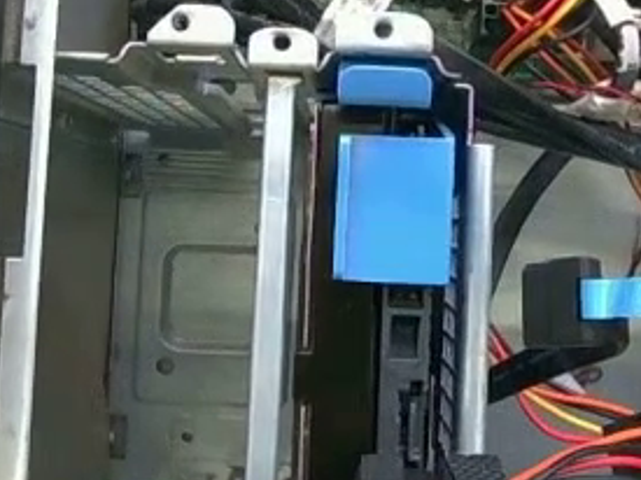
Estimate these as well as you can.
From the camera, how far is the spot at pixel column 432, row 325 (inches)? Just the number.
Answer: 6.7
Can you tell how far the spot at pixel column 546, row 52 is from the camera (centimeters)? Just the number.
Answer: 25.7
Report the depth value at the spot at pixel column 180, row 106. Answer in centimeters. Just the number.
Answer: 24.3
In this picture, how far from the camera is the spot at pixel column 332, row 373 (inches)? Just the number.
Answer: 6.7
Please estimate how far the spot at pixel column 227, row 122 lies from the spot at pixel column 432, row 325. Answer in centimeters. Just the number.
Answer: 13.3
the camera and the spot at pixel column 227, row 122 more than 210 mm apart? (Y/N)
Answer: Y
